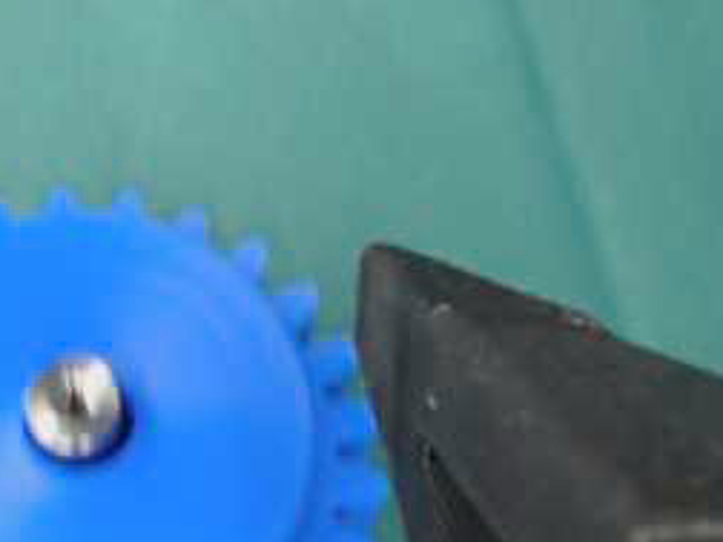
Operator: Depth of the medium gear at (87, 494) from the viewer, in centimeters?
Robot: 22.6 centimeters
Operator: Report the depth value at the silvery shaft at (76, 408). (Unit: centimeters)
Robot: 22.8 centimeters
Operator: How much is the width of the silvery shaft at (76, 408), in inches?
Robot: 0.5 inches
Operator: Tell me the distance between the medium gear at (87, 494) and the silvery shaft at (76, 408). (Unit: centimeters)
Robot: 1.1 centimeters
